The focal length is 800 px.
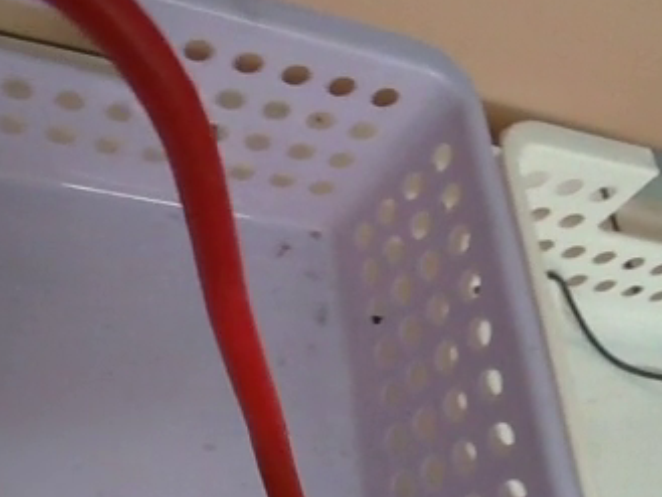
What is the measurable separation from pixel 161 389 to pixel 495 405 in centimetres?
9.7

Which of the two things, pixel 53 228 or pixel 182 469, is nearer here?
pixel 182 469

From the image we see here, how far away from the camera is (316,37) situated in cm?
22.7

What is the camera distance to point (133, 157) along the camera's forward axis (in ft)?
0.82

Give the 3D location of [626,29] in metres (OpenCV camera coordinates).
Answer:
(0.119, -0.088, 0.337)

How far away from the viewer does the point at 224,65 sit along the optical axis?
8.98 inches

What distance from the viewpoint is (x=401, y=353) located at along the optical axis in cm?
24.6

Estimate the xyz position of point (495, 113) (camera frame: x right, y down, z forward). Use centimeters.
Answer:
(7.4, -6.0, 36.9)

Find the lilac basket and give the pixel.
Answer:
[443, 286]

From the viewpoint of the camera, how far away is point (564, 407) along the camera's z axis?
0.638 ft

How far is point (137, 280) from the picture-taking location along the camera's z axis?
0.817 ft

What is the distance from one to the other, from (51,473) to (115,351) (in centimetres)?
4.2

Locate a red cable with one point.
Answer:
[212,206]

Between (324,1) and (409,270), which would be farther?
(324,1)

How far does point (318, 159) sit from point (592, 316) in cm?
14.0

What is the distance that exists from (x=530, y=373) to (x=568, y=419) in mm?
14

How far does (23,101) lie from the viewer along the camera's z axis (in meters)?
0.23

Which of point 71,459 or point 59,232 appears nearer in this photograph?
point 71,459

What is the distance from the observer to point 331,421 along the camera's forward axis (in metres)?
0.25
